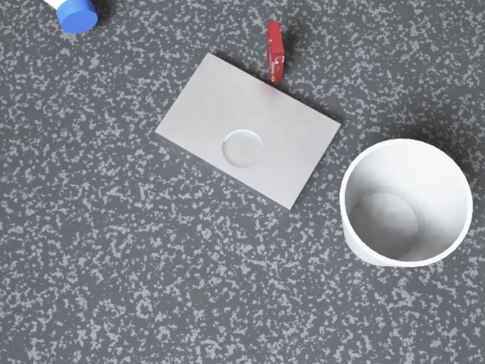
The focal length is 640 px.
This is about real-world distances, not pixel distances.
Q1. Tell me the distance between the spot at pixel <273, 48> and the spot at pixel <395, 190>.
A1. around 5.7 in

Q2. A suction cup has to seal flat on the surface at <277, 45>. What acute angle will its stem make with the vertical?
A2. around 0 deg

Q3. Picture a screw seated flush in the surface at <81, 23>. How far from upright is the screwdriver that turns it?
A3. around 90 deg

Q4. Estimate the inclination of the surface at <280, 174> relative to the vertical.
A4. around 90 deg

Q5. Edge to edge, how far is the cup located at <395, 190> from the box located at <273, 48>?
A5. around 4.2 in

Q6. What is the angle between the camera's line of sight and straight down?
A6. around 16 deg

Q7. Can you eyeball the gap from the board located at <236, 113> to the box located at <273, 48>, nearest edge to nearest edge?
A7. around 0.3 in

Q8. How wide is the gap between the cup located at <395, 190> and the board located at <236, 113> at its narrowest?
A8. around 1.4 in

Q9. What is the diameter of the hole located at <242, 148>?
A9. around 1.3 in

